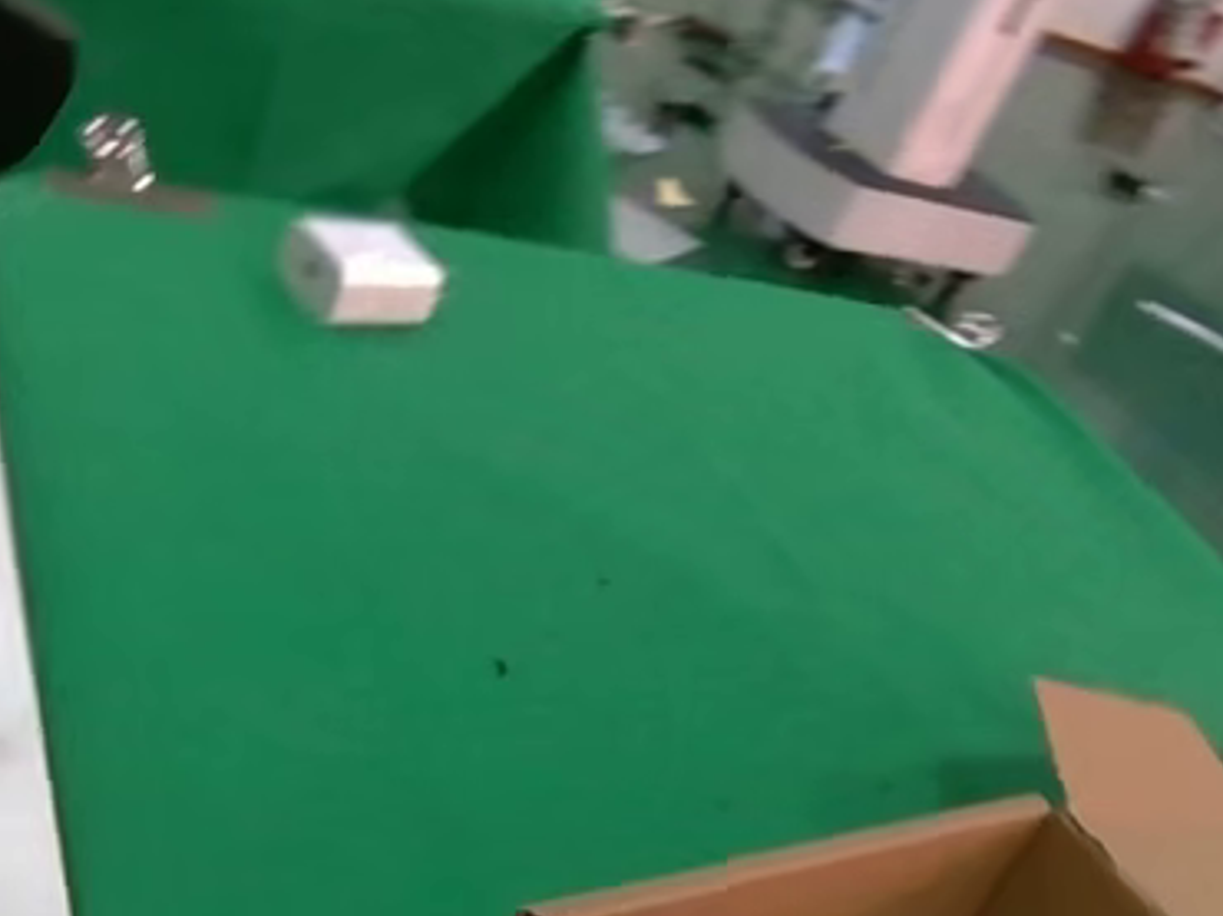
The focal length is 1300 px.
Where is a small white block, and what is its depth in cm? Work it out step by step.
Location: (365, 272)
Edges: (279, 271), (444, 271)
Apparent span = 444 - 279 = 165 px
Actual span ≈ 7.1 cm
Depth = focal length × actual span / apparent span = 1300 × 7.1 / 165 = 55.9 cm
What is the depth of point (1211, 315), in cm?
415.1
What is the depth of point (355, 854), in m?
0.330
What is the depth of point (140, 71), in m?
1.003
